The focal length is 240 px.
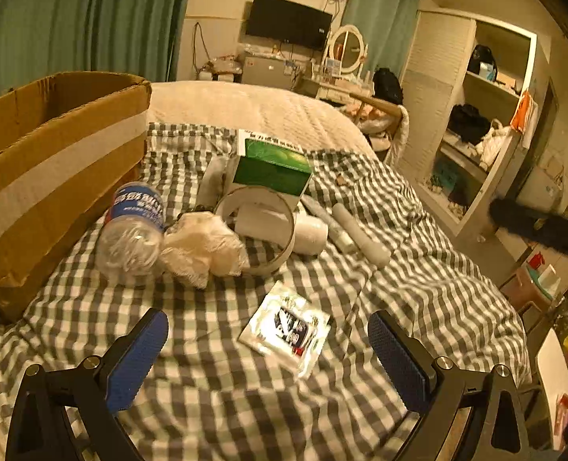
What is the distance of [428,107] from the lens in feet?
6.14

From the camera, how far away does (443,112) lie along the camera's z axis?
1.73 metres

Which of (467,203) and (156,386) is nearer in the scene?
(156,386)

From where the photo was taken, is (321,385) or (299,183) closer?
(321,385)

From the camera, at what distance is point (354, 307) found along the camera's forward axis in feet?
0.72

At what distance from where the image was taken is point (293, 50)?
69.87 inches

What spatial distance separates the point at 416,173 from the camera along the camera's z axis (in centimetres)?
218.5

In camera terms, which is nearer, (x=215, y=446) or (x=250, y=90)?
(x=215, y=446)

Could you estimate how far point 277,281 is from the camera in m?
0.22

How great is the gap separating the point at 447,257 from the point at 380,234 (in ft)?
0.38

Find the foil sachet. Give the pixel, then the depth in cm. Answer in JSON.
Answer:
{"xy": [286, 333], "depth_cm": 18.4}

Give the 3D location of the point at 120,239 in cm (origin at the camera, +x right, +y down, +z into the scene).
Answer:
(-13.2, 0.6, 16.6)

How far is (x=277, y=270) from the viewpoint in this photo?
0.765 feet

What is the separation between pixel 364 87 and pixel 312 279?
7.899ft

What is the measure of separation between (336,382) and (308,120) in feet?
1.58

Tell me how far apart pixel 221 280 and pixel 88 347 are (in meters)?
0.13

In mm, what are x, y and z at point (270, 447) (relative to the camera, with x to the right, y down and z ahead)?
(-5, 135, 107)

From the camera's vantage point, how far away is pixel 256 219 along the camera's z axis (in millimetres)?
255
